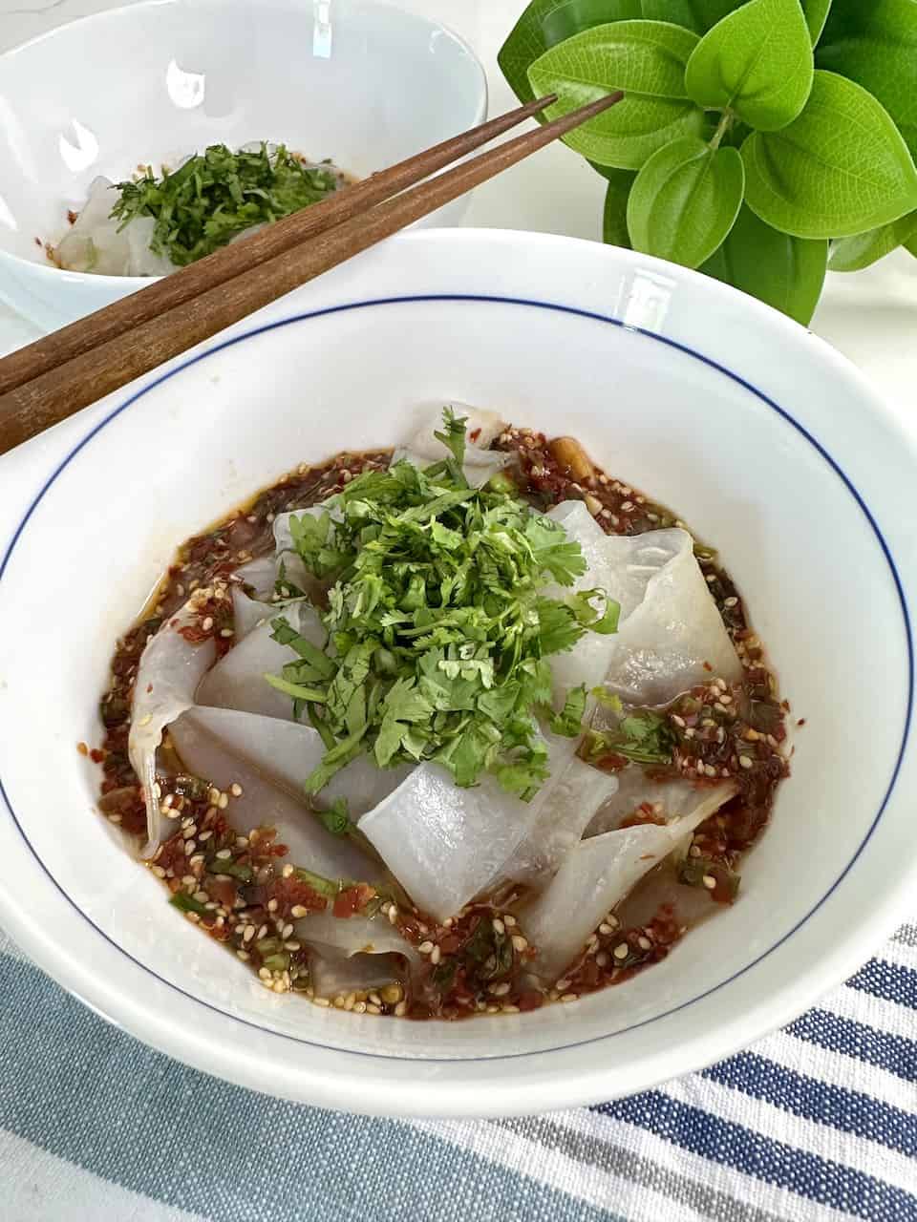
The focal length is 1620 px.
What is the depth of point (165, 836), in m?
0.320
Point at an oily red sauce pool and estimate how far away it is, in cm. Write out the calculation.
Location: (481, 932)
Opposite edges: (105, 790), (785, 775)
Size in pixels = √((785 - 105)² + (790 - 775)²) = 680 px
Physical size ≈ 13.4 cm
Depth = focal length × physical size / size in pixels = 1620 × 13.4 / 680 = 31.9 cm
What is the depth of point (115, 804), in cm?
31.9
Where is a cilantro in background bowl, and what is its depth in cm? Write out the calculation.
Location: (222, 197)
Opposite edges: (117, 219), (339, 170)
Size in pixels = √((339 - 117)² + (219 - 170)²) = 227 px
Physical size ≈ 6.3 cm
Depth = focal length × physical size / size in pixels = 1620 × 6.3 / 227 = 45.0 cm
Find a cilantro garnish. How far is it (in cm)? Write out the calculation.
Location: (437, 623)
Opposite edges: (445, 414), (459, 785)
Size in pixels = √((459 - 445)² + (785 - 414)²) = 371 px
Physical size ≈ 7.3 cm
Depth = focal length × physical size / size in pixels = 1620 × 7.3 / 371 = 31.9 cm
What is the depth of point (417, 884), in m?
0.315
